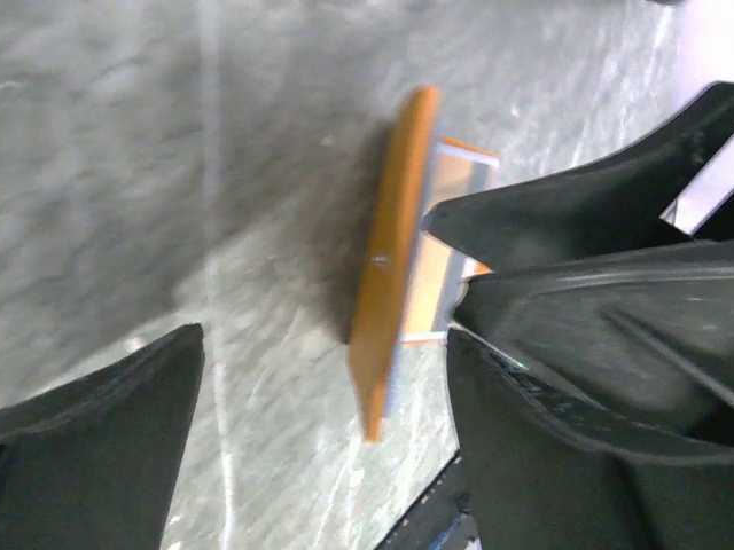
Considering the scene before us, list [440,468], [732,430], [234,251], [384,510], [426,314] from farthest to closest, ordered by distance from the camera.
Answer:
[440,468] → [384,510] → [426,314] → [234,251] → [732,430]

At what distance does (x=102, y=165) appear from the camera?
0.435 ft

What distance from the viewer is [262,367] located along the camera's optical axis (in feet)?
0.645

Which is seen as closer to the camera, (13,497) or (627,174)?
(13,497)

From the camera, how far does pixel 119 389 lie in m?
0.092

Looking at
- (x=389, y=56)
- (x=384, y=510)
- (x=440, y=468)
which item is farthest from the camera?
(x=440, y=468)

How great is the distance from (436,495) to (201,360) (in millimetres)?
261

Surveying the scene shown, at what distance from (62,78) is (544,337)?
13.7cm

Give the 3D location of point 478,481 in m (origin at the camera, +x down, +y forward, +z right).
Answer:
(0.046, 0.112, 0.025)

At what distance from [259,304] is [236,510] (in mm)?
95

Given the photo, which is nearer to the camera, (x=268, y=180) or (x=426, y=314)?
(x=268, y=180)

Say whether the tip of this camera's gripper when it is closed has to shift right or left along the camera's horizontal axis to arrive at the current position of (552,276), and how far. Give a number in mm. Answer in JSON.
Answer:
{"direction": "right", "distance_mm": 58}

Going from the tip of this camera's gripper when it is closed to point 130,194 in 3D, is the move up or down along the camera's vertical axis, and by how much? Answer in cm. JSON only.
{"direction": "up", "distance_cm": 4.2}

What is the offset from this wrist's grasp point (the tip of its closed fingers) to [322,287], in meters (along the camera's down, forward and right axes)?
(-0.013, 0.060, -0.006)

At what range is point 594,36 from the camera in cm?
31.5

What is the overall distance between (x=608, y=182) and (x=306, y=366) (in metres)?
0.139

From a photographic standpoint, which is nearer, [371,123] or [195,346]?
[195,346]

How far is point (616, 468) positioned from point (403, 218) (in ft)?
0.413

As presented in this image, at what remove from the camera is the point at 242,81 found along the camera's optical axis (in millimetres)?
155

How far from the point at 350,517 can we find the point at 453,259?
0.156 metres

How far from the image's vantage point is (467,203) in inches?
7.39

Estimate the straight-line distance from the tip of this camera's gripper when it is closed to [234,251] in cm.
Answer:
4.8

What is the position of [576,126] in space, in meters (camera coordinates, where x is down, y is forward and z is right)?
(-0.099, 0.334, 0.139)

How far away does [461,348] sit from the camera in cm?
13.0

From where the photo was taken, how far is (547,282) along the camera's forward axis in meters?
0.121

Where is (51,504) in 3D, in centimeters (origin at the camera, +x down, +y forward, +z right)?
(3.3, 6.9, -4.6)

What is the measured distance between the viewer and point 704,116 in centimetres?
17.9
